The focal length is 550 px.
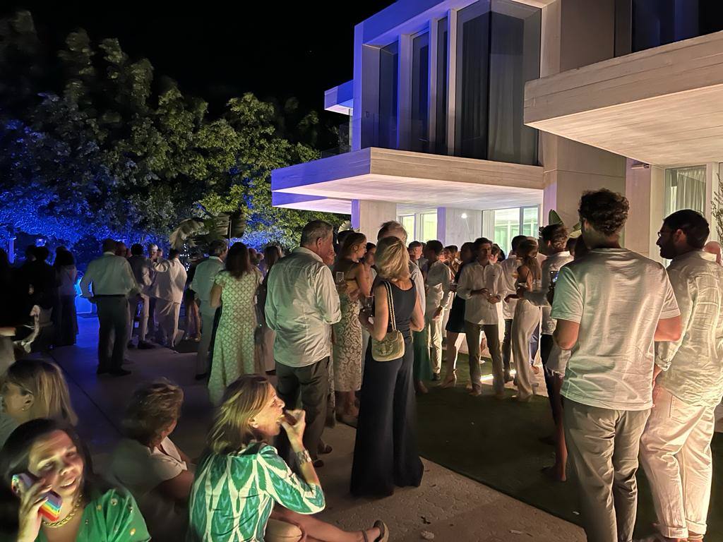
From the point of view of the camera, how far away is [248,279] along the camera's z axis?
6012 millimetres

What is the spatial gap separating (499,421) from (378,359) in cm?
254

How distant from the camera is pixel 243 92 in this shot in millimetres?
25703

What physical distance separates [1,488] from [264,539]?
1220mm

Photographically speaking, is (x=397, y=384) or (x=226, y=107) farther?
(x=226, y=107)

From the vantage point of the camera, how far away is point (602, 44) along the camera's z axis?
40.6ft

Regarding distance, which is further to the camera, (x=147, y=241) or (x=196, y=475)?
(x=147, y=241)

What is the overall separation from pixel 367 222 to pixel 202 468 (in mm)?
13100

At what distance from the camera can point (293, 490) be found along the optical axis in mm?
2408

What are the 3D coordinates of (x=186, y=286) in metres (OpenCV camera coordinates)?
(-3.79, 0.33, 11.97)

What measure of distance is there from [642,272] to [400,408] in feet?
6.73

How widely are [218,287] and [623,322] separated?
13.6 feet

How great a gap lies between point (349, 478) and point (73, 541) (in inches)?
109

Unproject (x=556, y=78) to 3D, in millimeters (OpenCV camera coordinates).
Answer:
(2203, -2171, 6230)

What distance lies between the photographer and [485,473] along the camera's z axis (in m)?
4.59

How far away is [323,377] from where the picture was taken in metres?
4.42

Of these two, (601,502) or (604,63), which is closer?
(601,502)

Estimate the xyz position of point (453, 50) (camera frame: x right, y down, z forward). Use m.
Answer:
(2.26, -5.42, 13.55)

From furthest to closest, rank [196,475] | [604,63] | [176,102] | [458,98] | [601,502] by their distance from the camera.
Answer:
1. [176,102]
2. [458,98]
3. [604,63]
4. [601,502]
5. [196,475]

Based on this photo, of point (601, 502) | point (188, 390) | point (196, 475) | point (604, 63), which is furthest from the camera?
point (188, 390)

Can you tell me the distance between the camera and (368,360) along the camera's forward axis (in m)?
4.12

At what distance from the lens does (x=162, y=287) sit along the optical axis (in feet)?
32.9

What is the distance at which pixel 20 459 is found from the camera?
191cm
